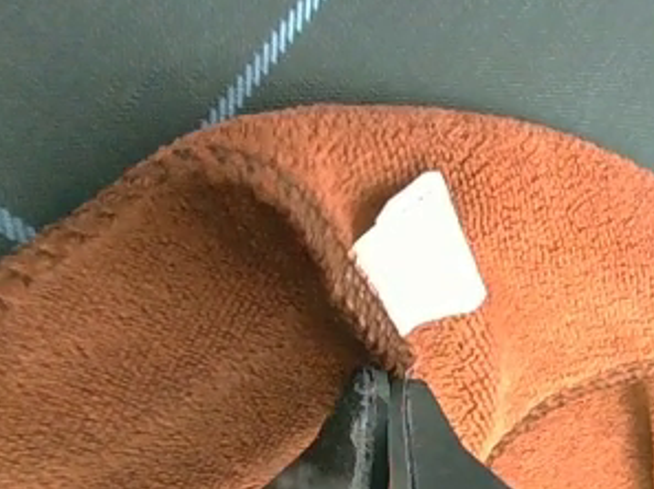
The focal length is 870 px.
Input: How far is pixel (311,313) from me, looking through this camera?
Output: 13.8 cm.
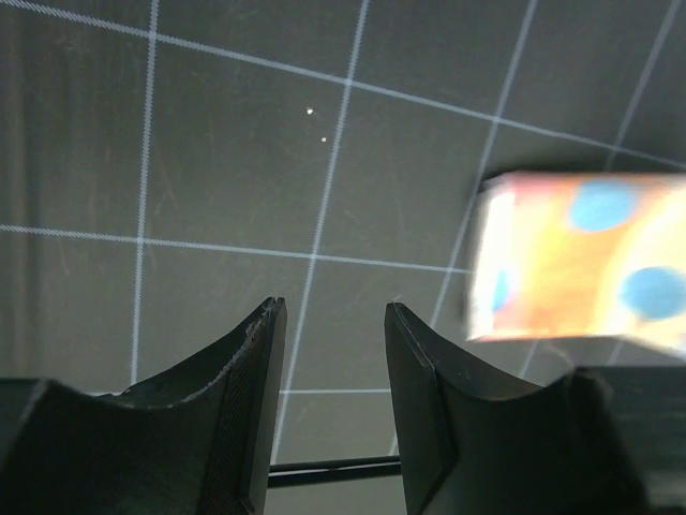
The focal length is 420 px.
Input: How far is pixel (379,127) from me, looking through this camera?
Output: 25.7 cm.
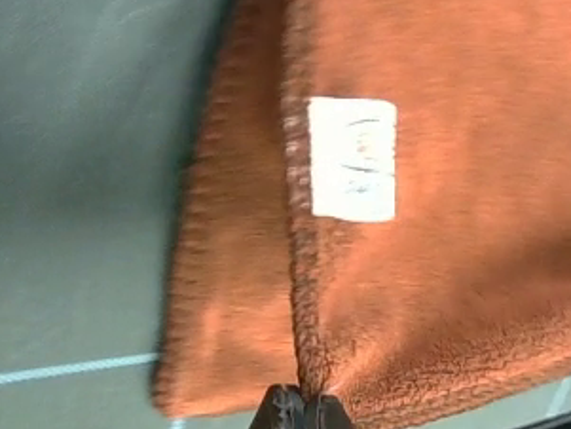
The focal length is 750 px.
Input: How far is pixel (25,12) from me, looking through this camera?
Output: 14.5 cm.
